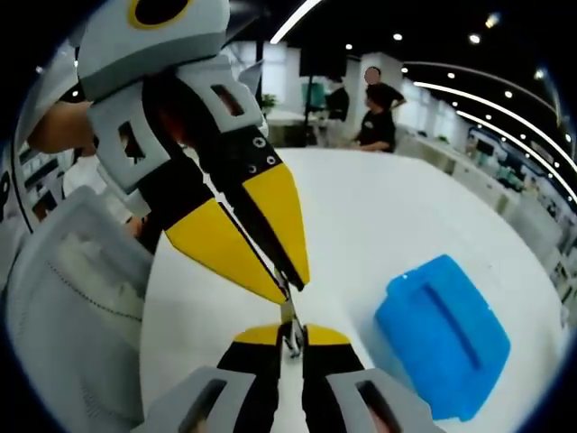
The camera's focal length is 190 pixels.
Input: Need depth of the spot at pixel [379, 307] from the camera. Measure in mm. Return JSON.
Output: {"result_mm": 174}
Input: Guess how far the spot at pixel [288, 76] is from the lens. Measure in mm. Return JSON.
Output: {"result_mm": 3031}
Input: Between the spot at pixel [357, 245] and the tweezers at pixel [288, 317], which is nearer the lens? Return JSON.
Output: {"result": "tweezers at pixel [288, 317]"}
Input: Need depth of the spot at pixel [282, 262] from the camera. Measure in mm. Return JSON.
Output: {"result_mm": 75}
